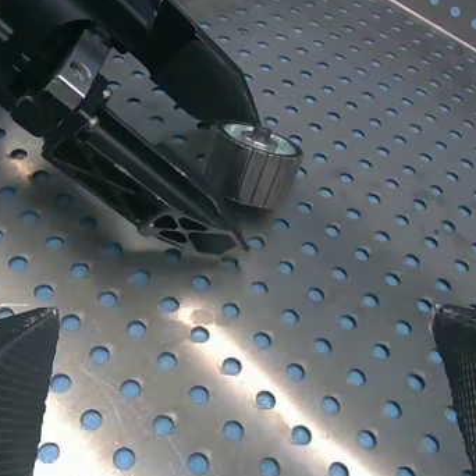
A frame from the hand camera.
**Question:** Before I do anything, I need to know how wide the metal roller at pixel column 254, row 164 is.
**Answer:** The real-world width of the metal roller at pixel column 254, row 164 is close to 34 mm.

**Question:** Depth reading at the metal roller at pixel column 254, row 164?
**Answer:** The metal roller at pixel column 254, row 164 is at a depth of 209 mm.

